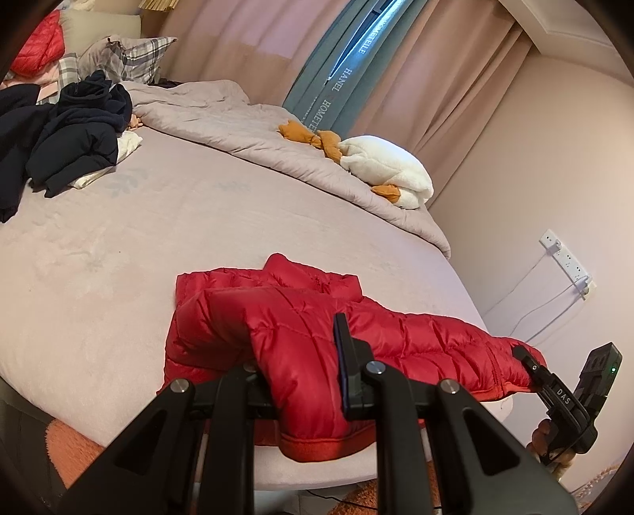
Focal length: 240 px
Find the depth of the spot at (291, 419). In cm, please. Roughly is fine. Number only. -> 7
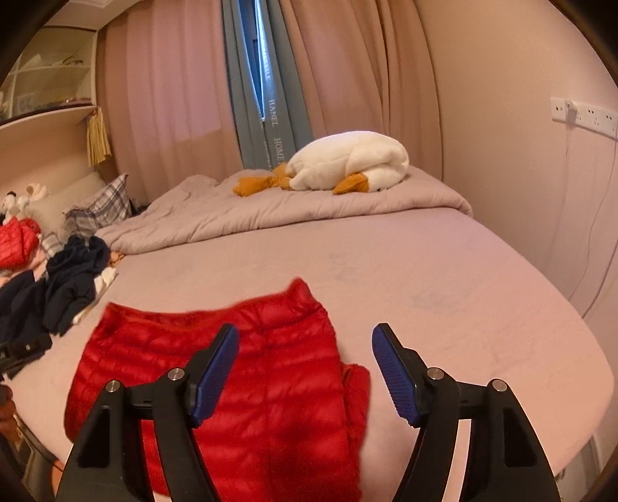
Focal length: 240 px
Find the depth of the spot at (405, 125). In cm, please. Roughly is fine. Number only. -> 119
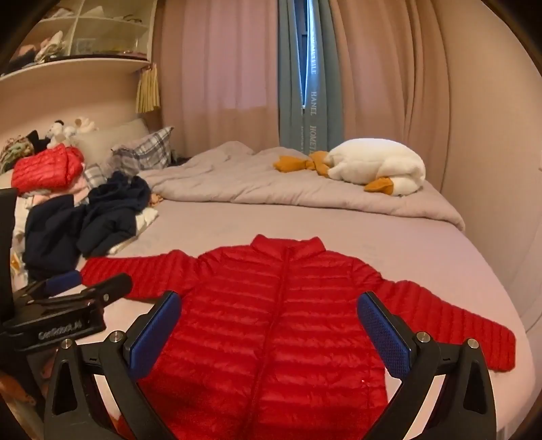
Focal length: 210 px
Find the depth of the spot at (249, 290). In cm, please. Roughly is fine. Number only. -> 37
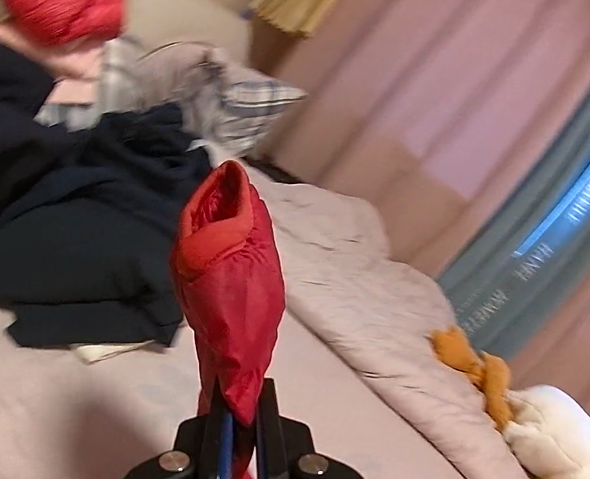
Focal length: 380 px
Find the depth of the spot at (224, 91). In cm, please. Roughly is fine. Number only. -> 85
